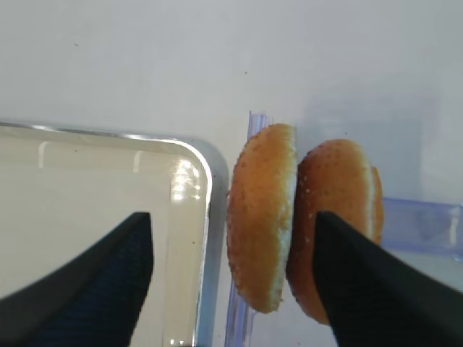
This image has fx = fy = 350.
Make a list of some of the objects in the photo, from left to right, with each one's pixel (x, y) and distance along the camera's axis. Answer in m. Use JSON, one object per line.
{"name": "beige tray", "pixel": [61, 191], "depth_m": 0.262}
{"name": "brown bread bun", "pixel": [262, 192], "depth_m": 0.142}
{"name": "brown bread bun", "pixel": [338, 176], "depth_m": 0.157}
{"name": "clear plastic holder", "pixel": [427, 236], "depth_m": 0.234}

